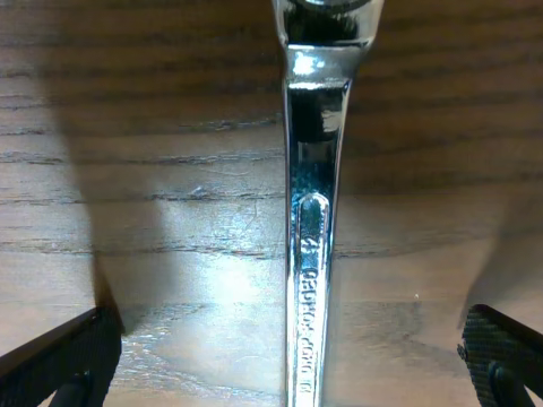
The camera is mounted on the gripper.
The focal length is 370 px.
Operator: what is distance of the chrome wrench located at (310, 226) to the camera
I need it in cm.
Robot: 7.8 cm or so.
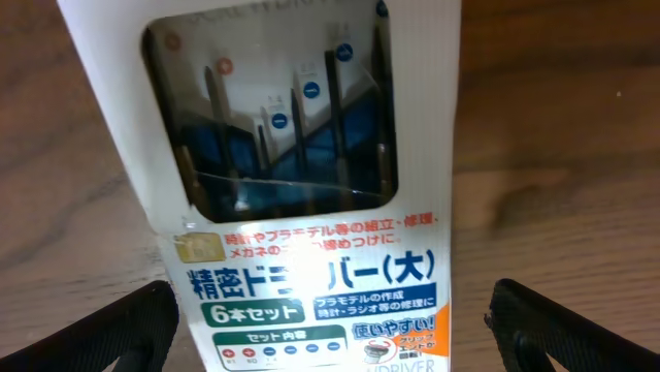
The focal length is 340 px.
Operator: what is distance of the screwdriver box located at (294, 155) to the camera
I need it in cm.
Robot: 8.7 cm or so.
